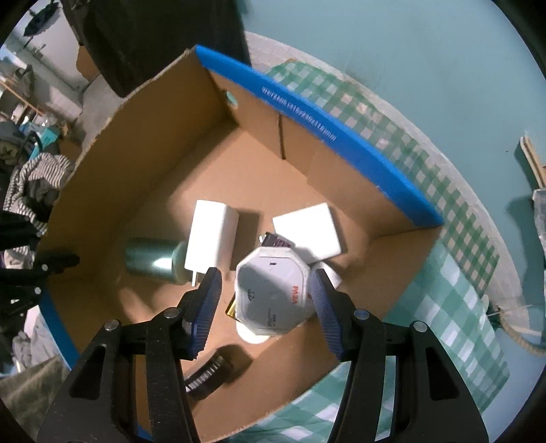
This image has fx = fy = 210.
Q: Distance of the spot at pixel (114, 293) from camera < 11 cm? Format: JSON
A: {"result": false}
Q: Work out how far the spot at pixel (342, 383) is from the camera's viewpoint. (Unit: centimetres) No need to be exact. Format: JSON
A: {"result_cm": 17}
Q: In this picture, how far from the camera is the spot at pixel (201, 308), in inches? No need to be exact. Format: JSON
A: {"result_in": 3}
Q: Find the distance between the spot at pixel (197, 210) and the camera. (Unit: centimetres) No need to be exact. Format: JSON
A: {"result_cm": 17}
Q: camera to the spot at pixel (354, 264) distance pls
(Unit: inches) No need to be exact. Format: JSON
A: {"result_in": 7}
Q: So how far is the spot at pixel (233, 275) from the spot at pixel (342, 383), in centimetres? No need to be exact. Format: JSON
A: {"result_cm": 18}
